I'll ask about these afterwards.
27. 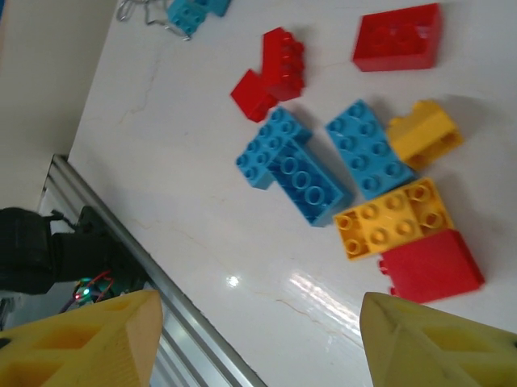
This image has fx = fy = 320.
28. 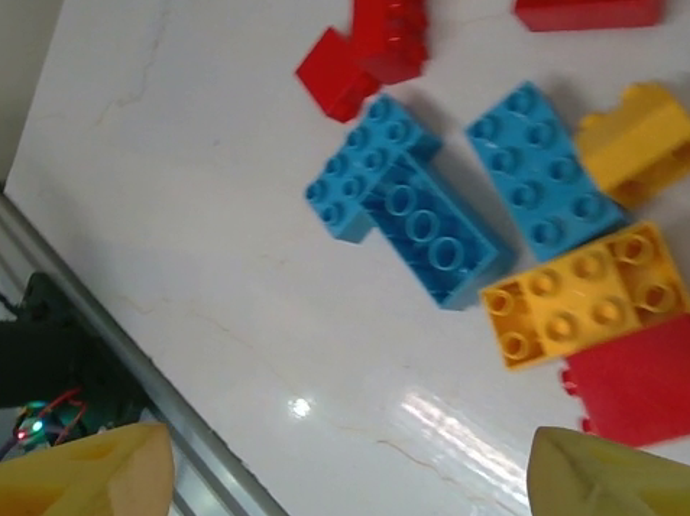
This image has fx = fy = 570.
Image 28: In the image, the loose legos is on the right.
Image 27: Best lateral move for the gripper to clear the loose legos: left.
